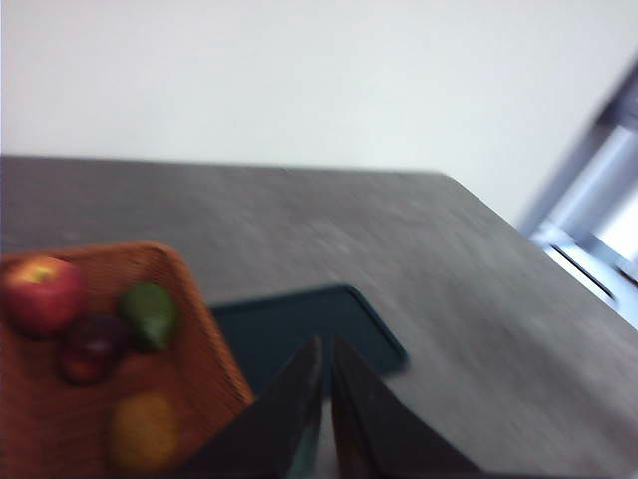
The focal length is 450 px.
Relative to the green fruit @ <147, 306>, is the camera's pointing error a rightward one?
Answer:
Yes
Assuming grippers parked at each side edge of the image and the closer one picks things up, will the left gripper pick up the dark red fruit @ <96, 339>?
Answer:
Yes
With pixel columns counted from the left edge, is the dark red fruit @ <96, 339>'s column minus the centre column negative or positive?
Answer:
Negative
